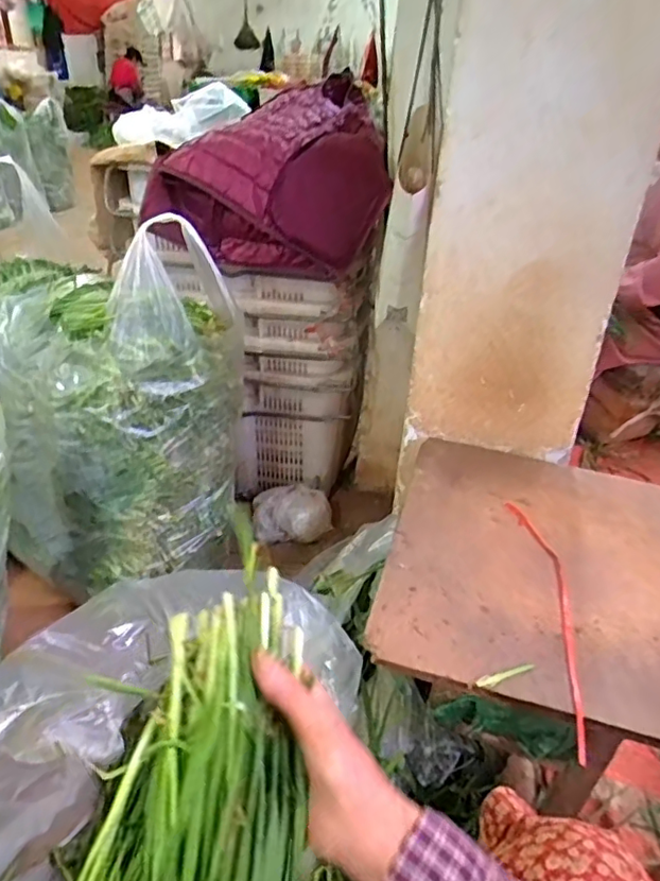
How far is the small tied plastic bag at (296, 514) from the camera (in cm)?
136.1
